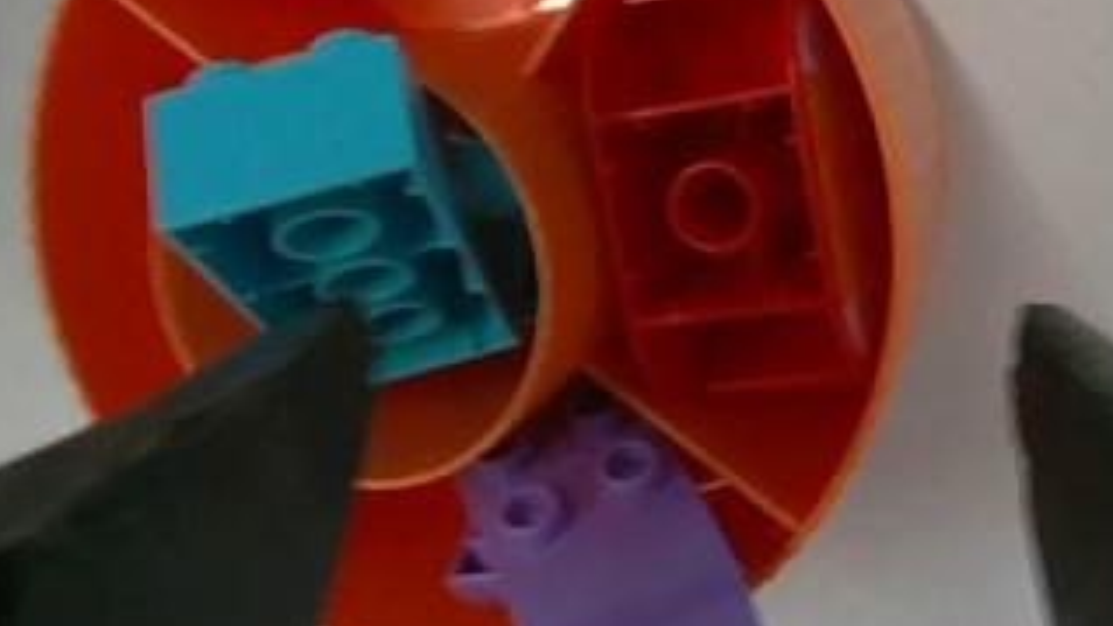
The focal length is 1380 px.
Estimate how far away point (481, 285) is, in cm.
19.0
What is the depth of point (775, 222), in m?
0.195
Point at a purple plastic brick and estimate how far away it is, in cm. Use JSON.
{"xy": [603, 550], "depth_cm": 19.9}
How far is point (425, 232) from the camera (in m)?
0.184
